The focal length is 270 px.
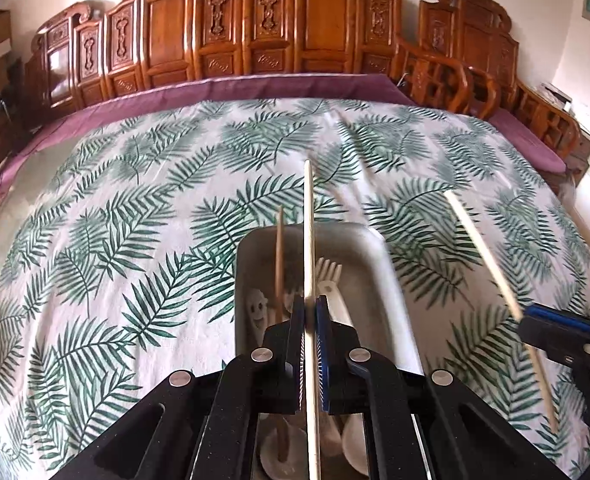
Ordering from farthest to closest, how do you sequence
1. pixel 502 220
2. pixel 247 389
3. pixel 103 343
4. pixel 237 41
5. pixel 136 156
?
pixel 237 41
pixel 136 156
pixel 502 220
pixel 103 343
pixel 247 389

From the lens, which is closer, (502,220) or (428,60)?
(502,220)

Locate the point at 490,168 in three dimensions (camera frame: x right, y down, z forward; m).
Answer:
(0.379, -0.139, 0.401)

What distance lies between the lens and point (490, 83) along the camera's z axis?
21.86 inches

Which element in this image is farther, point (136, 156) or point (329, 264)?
point (136, 156)

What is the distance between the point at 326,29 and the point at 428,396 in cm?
125.9

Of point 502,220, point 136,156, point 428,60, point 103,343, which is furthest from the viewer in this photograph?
point 428,60

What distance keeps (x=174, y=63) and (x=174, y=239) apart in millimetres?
1091

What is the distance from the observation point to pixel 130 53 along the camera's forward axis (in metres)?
0.827

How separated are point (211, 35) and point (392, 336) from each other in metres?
1.247

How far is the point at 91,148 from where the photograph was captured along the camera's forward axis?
42.5 centimetres

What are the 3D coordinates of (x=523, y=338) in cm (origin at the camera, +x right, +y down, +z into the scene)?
(12.6, 5.5, 9.7)

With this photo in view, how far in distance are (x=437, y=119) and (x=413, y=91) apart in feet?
1.522

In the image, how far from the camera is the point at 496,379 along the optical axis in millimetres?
179

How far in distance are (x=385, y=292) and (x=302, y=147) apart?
0.271 metres

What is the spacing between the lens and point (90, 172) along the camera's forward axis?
370 mm

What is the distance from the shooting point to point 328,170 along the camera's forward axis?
1.187 feet

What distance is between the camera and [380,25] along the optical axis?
85.4 centimetres

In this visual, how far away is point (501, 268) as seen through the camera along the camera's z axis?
26.1 centimetres

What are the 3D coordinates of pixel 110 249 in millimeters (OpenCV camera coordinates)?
(-229, 13, 270)

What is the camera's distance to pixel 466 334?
21.3cm

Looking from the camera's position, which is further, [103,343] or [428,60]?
[428,60]

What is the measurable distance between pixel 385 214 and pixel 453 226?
98mm
